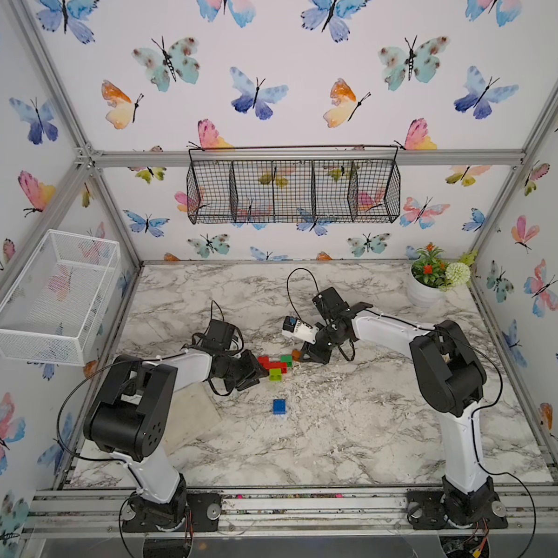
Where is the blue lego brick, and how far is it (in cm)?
(280, 405), 89.5 cm
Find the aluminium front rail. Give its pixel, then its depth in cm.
(47, 513), 76.4 cm
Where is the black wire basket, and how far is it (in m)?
(248, 183), 0.992 m
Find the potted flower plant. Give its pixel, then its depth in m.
(429, 278), 1.007 m
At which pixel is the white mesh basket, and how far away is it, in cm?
(61, 298), 88.5 cm
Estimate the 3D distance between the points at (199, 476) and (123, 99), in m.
0.919
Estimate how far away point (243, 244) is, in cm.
122.8
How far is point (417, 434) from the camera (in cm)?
86.5
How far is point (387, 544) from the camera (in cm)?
72.0
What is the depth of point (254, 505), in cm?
77.0
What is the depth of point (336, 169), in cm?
95.8
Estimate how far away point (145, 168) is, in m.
0.998
